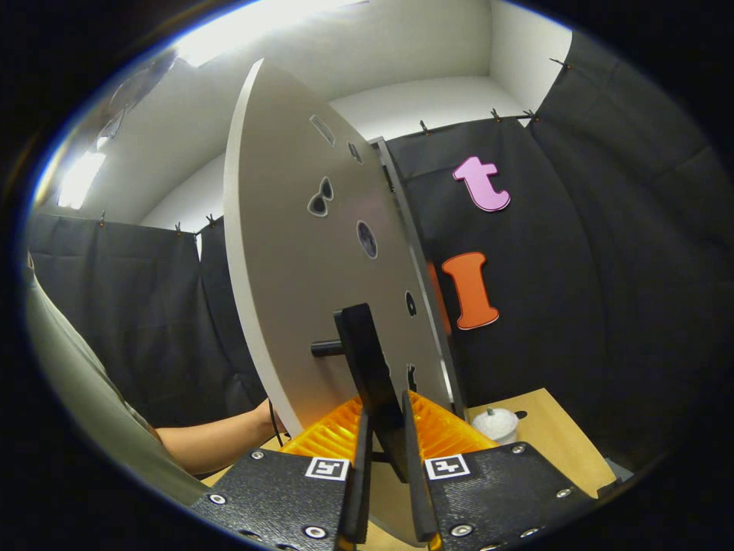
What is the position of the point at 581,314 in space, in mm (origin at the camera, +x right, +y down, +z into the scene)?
(727, 148, 590)

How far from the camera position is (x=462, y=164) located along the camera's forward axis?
28.98 inches

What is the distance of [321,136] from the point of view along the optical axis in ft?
0.71

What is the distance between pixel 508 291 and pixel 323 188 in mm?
694

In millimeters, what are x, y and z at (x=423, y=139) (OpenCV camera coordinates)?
(203, -587, 783)

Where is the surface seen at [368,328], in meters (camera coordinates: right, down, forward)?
(0.001, 0.031, 0.123)

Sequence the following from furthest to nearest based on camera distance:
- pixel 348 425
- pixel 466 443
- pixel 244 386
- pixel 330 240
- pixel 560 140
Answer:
pixel 244 386 > pixel 560 140 > pixel 330 240 > pixel 348 425 > pixel 466 443

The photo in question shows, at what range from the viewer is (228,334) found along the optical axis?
920 millimetres

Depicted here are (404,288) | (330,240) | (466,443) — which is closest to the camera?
(466,443)

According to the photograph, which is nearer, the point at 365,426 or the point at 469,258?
the point at 365,426

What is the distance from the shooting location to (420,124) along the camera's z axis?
77.7cm

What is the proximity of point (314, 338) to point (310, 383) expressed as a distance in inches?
1.10

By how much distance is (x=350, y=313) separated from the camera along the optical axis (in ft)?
0.37

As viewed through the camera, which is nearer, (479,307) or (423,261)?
(423,261)

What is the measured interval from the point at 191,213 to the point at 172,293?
1047 millimetres

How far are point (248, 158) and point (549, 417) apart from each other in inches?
30.92

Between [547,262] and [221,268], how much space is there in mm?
1274

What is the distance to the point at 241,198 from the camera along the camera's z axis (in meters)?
0.11

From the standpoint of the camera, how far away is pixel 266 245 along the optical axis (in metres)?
0.12

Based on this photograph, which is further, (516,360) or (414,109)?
(414,109)

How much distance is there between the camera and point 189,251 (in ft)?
3.36

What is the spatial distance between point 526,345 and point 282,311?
2.634ft

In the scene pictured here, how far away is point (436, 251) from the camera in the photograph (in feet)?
2.43
